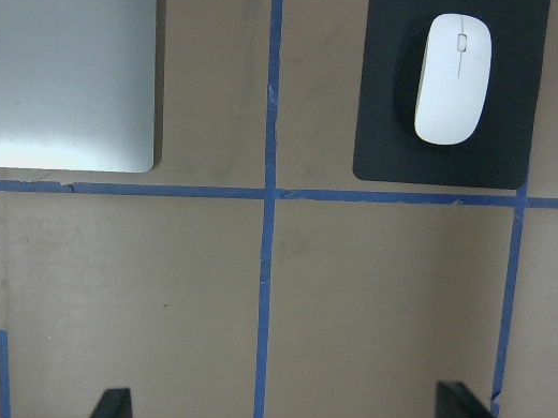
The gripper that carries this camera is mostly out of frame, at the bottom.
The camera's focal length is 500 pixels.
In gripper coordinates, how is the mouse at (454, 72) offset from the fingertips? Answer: right 0.168 meters, up 0.157 meters, forward 0.280 meters
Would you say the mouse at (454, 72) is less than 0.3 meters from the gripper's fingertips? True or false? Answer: false
